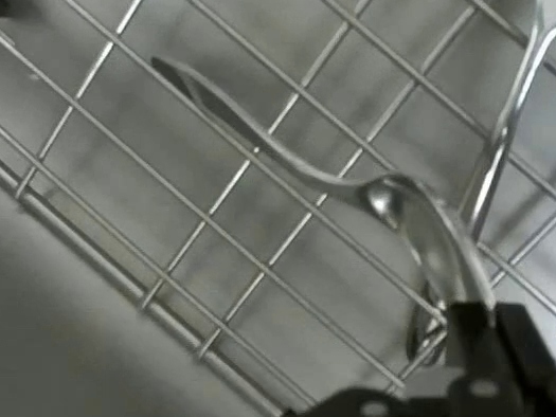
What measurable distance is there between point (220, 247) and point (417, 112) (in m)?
0.088

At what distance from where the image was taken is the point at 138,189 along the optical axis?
0.294 metres

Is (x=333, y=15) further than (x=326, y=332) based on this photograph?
No

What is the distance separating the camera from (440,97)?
9.69 inches

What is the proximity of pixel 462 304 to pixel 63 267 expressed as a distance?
18.0 cm

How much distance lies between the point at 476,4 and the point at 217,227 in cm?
11.5

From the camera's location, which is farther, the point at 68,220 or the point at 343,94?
the point at 68,220

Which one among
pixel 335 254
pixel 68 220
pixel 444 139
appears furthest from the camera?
pixel 68 220

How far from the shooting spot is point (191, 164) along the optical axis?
0.940ft

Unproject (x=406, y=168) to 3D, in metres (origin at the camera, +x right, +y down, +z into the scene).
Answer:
(0.043, -0.013, 0.257)

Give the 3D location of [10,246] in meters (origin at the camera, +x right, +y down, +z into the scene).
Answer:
(-0.097, 0.014, 0.294)

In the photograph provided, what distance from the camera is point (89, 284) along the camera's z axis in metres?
0.296

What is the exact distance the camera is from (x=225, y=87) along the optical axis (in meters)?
0.276

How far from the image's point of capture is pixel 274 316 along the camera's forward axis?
0.936 feet

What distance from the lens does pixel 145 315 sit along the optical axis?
0.296 m

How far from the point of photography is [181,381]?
286mm

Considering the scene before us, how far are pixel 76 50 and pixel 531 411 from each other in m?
0.218

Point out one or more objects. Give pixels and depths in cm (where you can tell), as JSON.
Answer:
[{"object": "metal spoon", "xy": [440, 233]}, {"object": "sink wall", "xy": [12, 398], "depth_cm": 25.0}]
